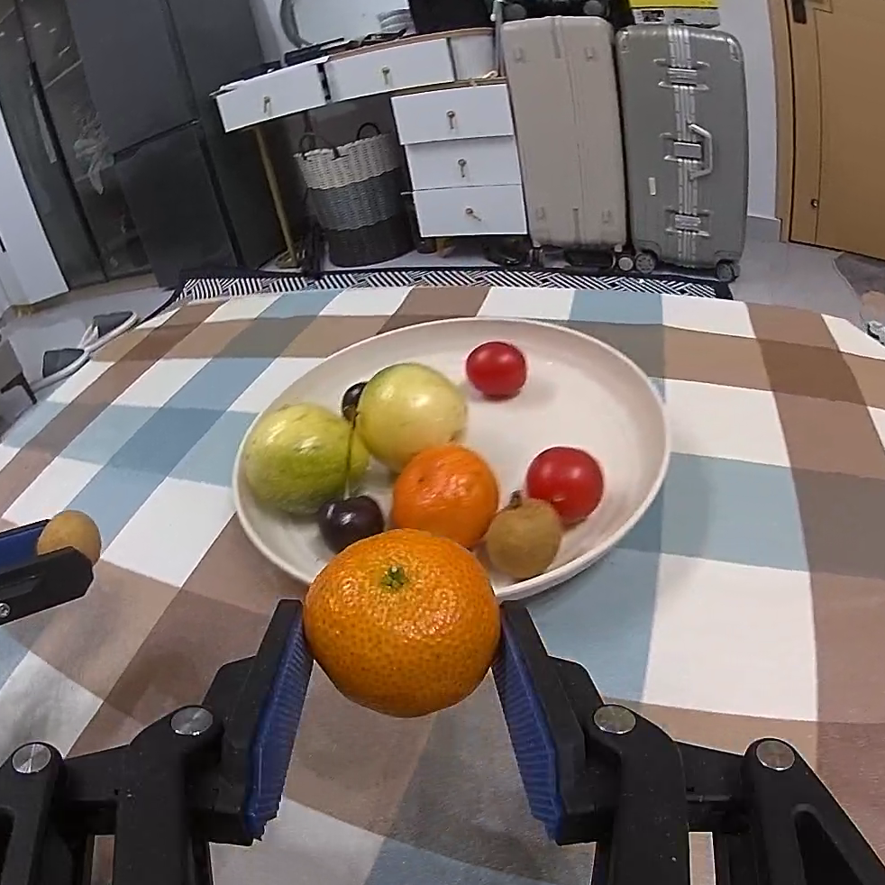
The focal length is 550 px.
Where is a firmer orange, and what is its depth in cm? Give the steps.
Location: (401, 615)
Edge pixels: (314, 655), (493, 593)
Apparent size = sqrt((493 - 314)**2 + (655 - 593)**2) = 189 px
Real size ~ 3.8 cm
Depth = focal length * real size / apparent size = 550 * 3.8 / 189 = 11.1 cm
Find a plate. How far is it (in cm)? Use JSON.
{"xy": [587, 396], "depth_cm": 26.7}
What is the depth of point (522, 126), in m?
1.266
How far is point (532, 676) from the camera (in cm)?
8.9
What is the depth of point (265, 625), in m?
0.211
